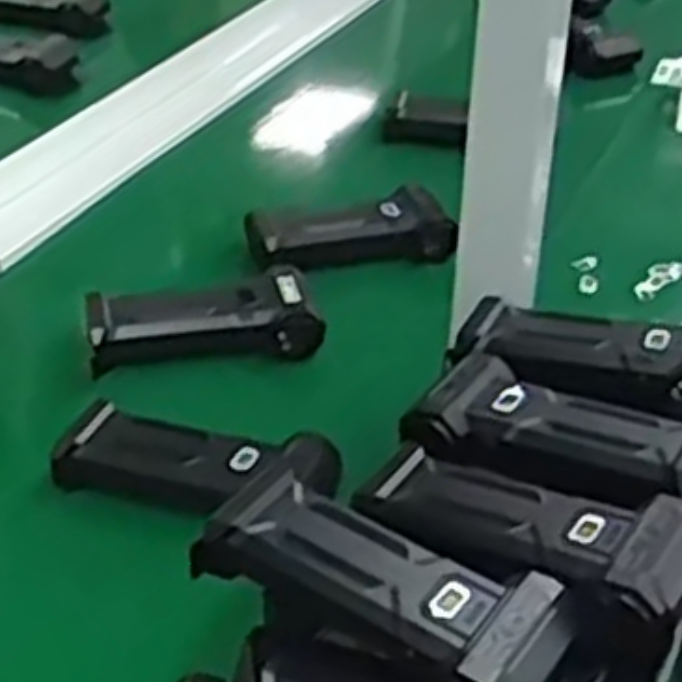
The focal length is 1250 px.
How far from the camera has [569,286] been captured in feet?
3.06

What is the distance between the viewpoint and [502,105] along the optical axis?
69.2 cm

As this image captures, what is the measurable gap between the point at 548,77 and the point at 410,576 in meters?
0.31

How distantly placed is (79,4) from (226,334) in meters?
0.66

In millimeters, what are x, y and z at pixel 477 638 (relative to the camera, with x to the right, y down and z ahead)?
(55, 119, 494)

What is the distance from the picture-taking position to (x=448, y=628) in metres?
0.50

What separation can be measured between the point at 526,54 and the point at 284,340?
0.901 ft

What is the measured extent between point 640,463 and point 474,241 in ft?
0.67

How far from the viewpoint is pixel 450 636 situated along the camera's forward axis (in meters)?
0.50

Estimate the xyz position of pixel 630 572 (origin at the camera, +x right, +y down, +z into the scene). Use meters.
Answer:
(0.120, 0.096, 0.509)

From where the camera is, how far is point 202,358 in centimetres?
85.3

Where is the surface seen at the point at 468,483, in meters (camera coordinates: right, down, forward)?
(0.060, 0.067, 0.581)

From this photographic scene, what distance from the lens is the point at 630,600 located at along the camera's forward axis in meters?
0.51

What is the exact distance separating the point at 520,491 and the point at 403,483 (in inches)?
2.19

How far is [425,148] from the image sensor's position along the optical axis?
1.15 metres

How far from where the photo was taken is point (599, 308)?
0.92 metres

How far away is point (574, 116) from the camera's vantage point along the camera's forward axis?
50.52 inches
